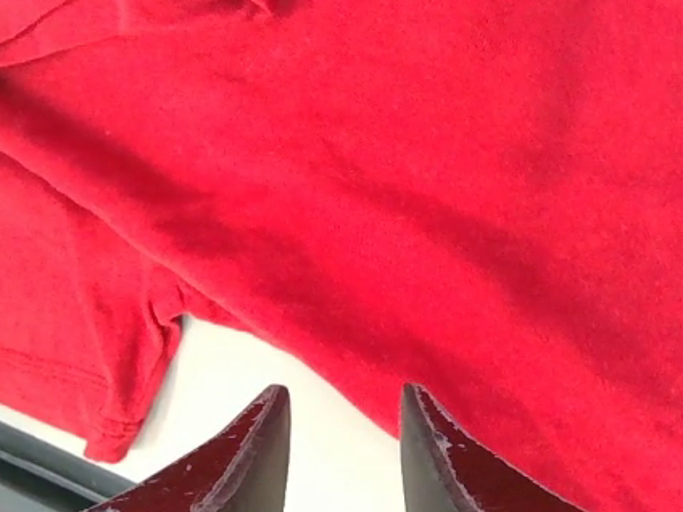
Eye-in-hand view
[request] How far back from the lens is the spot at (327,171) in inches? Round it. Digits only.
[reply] 8
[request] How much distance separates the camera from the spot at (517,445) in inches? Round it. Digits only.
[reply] 8
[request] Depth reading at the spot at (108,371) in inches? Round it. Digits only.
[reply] 10
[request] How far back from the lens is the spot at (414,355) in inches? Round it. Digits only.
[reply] 8
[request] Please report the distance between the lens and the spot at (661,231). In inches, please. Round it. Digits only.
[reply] 7
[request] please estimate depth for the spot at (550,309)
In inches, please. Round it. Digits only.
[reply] 7
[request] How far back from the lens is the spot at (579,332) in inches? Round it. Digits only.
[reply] 7
